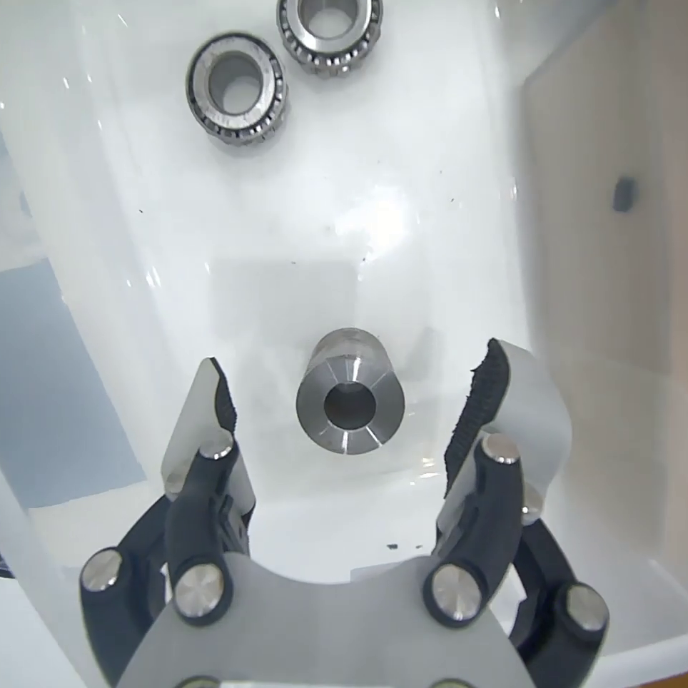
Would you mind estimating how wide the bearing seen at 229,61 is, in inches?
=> Looks like 1.5 in.
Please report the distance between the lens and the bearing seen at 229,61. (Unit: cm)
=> Close to 12.1 cm.
